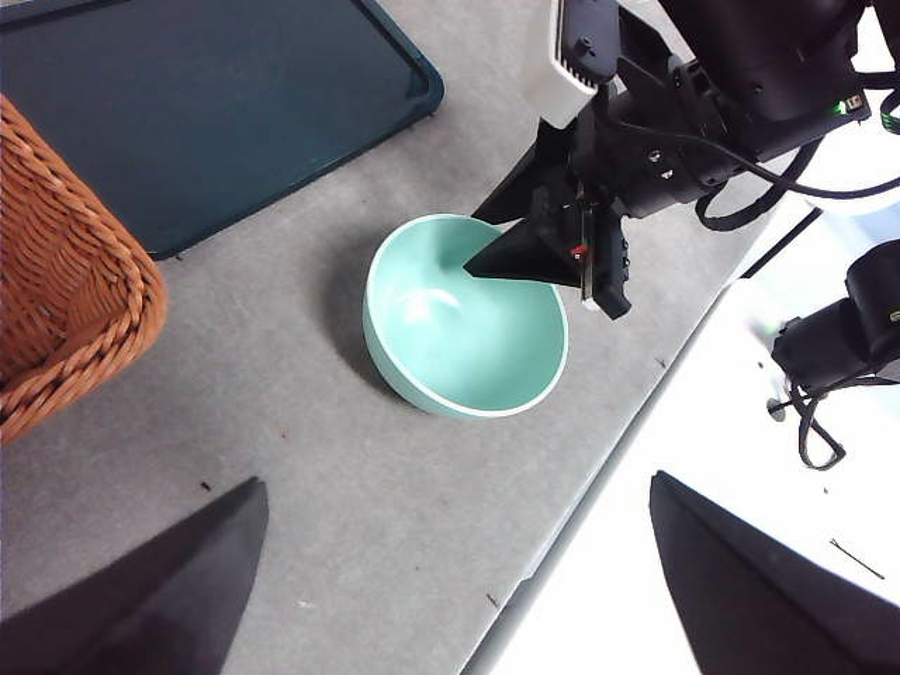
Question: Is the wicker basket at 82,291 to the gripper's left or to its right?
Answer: Going by the photo, left.

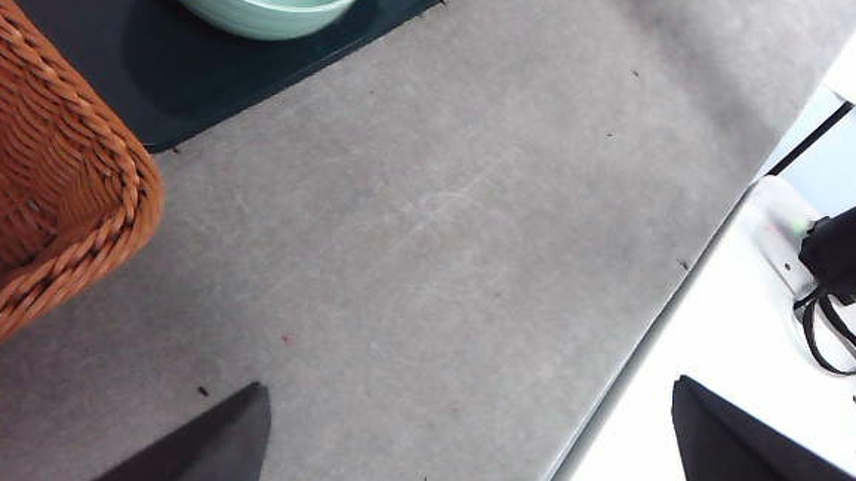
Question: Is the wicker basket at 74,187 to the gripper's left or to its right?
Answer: Going by the photo, left.

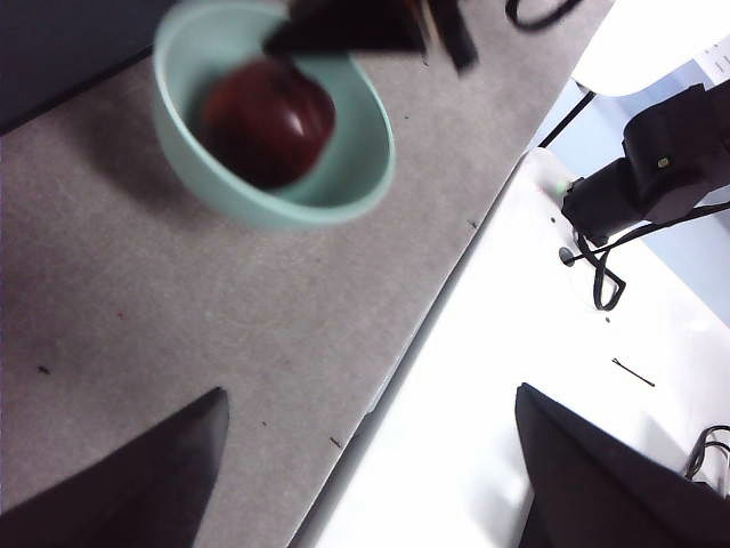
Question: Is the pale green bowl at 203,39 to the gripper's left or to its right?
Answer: Going by the photo, left.

